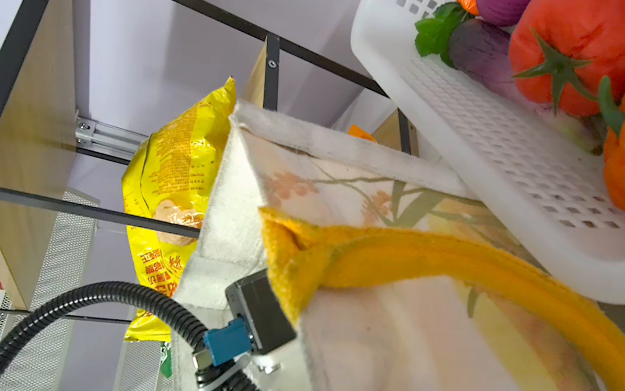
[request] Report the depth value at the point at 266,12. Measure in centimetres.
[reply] Looks like 53 centimetres.
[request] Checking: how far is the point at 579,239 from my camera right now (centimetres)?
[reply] 16 centimetres, roughly.
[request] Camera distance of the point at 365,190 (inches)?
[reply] Around 7 inches.
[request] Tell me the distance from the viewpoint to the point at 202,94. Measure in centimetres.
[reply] The depth is 68 centimetres.
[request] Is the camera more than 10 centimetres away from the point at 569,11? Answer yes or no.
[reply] yes
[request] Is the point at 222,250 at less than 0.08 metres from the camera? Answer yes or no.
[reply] no
